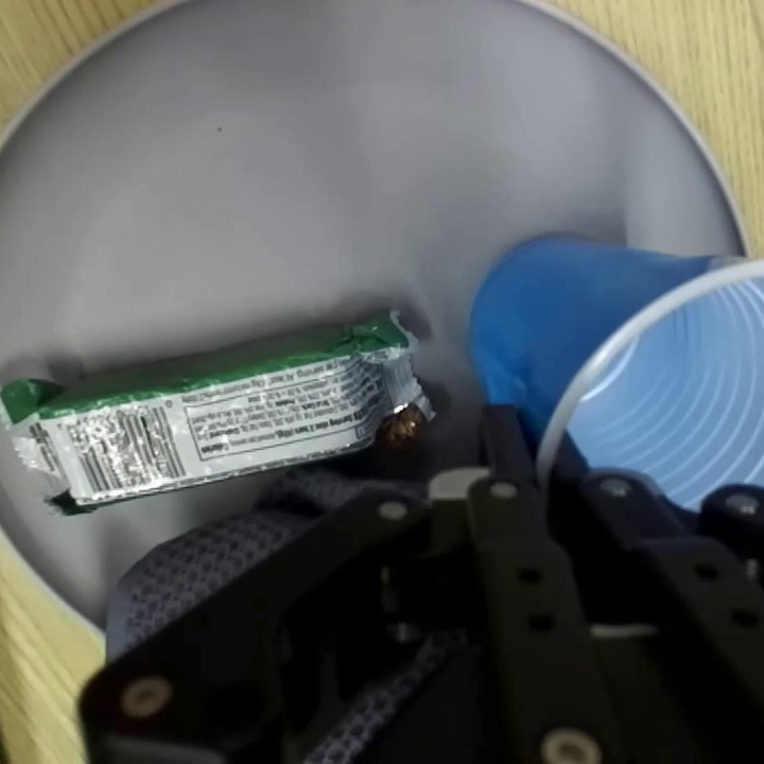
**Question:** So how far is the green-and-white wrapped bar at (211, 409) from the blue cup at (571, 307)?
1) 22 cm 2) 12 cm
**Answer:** 2

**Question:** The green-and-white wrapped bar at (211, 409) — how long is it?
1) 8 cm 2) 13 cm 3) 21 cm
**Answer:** 2

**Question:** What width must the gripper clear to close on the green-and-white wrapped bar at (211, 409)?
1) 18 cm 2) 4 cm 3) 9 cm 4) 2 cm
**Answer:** 2

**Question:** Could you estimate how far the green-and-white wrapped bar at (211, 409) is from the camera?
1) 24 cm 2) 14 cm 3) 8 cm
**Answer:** 1

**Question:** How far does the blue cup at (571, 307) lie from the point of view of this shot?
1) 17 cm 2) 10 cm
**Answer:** 1

